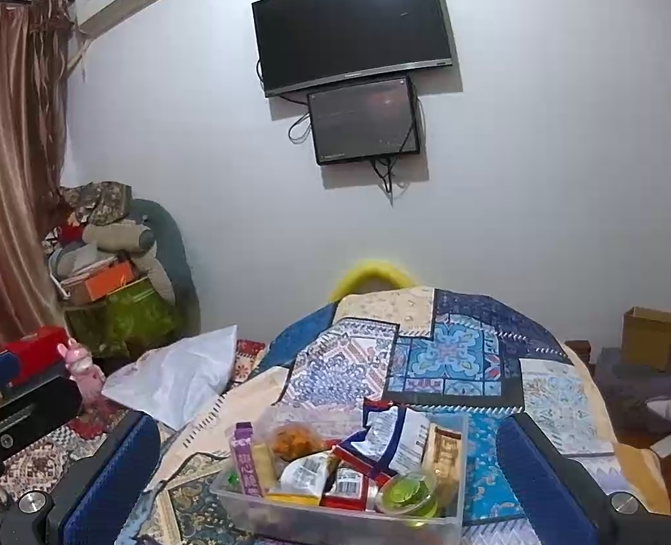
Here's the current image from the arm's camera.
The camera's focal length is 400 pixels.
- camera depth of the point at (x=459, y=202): 57.0 in
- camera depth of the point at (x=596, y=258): 52.1 in
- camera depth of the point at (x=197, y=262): 74.0 in
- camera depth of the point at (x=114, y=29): 65.5 in
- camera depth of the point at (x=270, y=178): 64.9 in
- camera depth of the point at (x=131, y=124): 70.5 in
